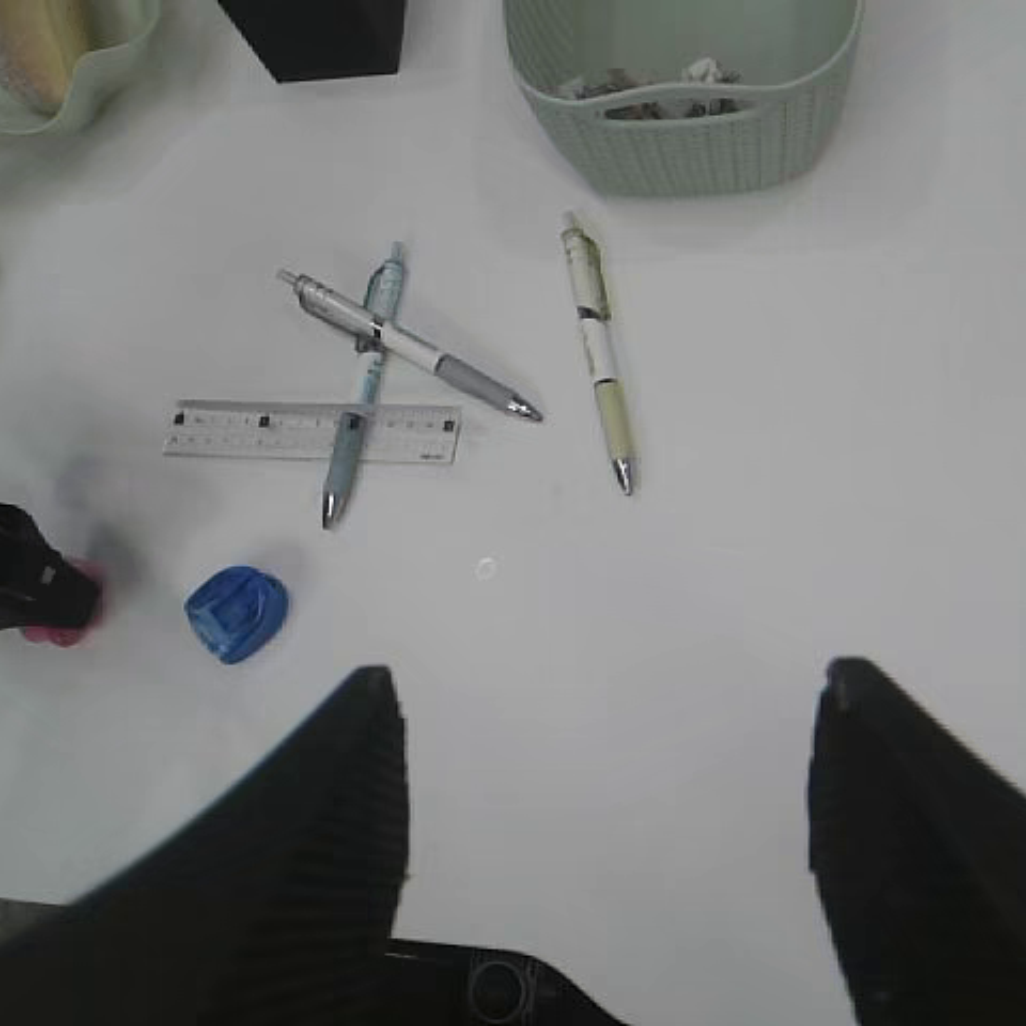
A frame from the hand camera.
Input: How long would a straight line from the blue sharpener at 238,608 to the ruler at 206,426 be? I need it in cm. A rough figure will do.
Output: 10
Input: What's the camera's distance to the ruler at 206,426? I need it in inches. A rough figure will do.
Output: 21
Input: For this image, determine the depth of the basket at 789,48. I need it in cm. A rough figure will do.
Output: 53
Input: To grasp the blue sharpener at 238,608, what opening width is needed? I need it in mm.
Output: 42
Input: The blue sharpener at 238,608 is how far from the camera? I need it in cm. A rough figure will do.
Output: 48
